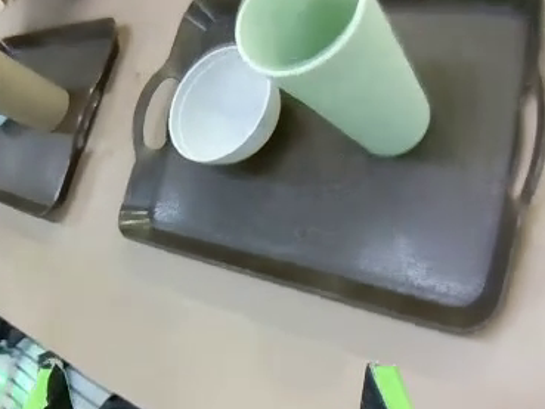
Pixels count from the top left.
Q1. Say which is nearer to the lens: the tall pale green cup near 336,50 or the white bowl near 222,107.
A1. The tall pale green cup.

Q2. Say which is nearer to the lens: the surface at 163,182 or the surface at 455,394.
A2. The surface at 455,394.

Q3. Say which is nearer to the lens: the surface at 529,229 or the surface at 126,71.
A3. The surface at 529,229.

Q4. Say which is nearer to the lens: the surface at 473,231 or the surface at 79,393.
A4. The surface at 473,231.

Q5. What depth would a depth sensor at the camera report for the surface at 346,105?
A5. 13.1 inches.

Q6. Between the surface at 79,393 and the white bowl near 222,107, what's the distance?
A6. 20.6 inches.

